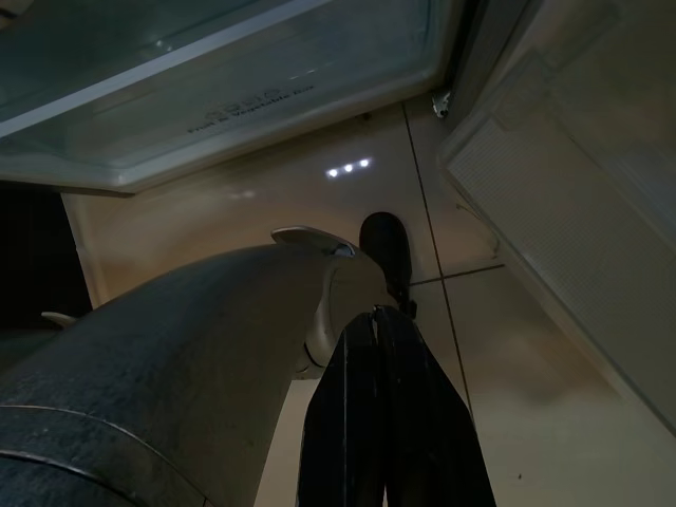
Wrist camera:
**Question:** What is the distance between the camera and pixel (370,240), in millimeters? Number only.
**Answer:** 631

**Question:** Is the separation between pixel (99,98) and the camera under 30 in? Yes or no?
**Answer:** yes

